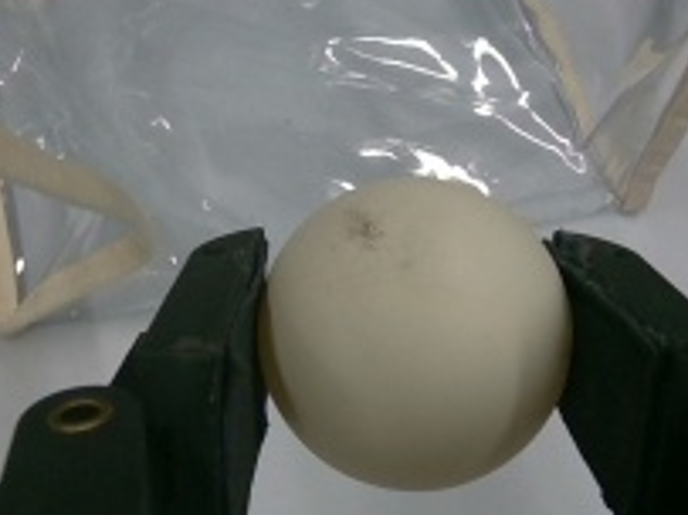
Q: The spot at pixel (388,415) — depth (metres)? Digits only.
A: 0.069
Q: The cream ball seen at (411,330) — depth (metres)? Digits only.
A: 0.067
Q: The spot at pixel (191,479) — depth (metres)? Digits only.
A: 0.064
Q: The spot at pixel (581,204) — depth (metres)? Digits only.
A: 0.297
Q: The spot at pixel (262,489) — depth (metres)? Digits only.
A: 0.230
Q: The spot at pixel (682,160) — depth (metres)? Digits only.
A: 0.317
